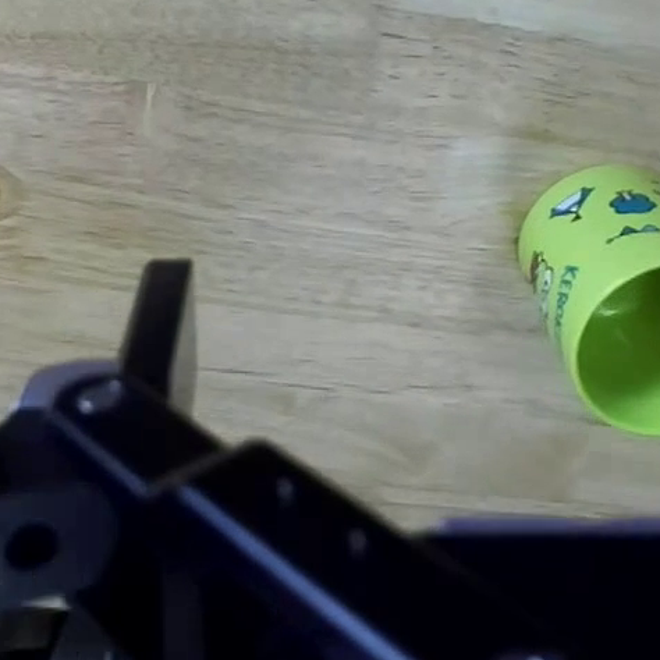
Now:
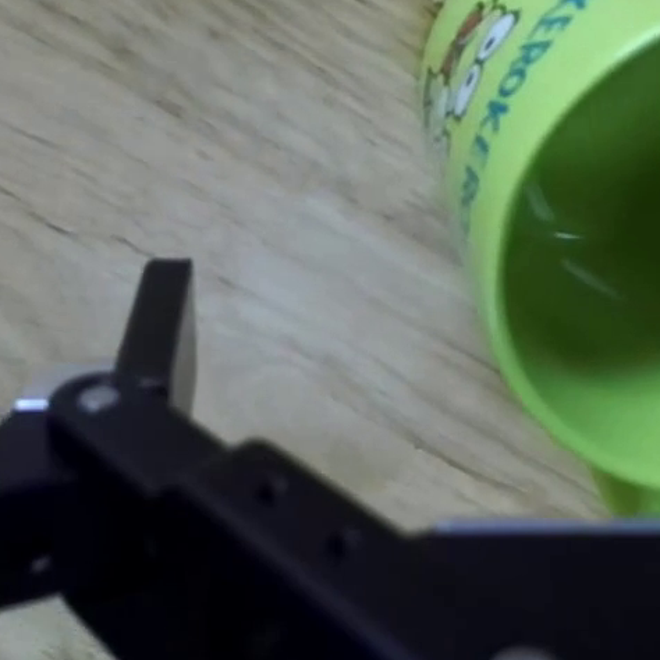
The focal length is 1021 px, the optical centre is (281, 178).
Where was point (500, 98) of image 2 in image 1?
[558, 315]
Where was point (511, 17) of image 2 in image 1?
[550, 269]
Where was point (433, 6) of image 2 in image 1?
[515, 238]
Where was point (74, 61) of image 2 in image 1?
[365, 322]
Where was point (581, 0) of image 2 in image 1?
[573, 270]
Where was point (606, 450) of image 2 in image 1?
[650, 427]
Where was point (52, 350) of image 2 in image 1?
[399, 445]
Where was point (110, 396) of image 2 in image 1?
on the gripper
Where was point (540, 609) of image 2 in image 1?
on the gripper
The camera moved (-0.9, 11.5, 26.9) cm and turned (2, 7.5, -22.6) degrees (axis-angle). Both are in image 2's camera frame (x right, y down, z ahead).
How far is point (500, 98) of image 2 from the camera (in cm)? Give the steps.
In image 1: (558, 315)
Lens distortion: small
Without the rotation = (558, 315) rotated by (-2, -7.5, 22.6) degrees = (345, 416)
Shift in y = 416 - 98 = 318 px
Pixels from centre = 416 - 178 = 238 px
Depth = (focal length · move down - pixels from centre · move ahead) / shift = (1021 · 11.5 - 238 · 26.9) / 318 = (11741.5 - 6402.2) / 318 = 5339.3 / 318 = 16.8 cm
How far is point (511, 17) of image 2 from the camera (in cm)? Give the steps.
In image 1: (550, 269)
Lens distortion: small
Without the rotation = (550, 269) rotated by (-2, -7.5, 22.6) degrees = (354, 371)
Shift in y = 371 - 17 = 354 px
Pixels from centre = 371 - 178 = 193 px
Depth = (focal length · move down - pixels from centre · move ahead) / shift = (1021 · 11.5 - 193 · 26.9) / 354 = (11741.5 - 5191.7) / 354 = 6549.8 / 354 = 18.5 cm
